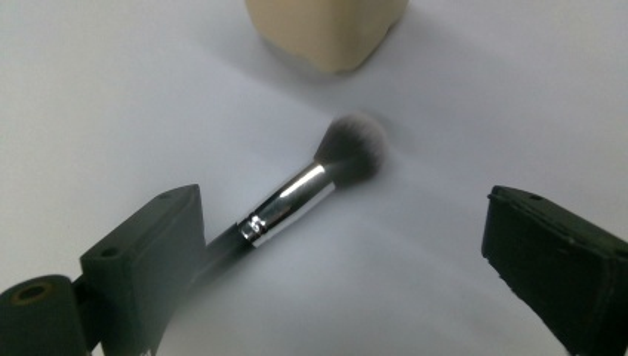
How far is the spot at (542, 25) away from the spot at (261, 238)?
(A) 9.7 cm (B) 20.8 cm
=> B
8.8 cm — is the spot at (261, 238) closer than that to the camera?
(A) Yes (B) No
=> B
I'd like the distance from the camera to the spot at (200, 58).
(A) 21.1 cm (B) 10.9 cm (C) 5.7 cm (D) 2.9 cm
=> A
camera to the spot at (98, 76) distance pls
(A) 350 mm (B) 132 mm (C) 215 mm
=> C
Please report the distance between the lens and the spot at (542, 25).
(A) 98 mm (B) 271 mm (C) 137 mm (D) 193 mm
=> D
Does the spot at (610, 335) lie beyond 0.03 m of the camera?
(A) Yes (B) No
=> A
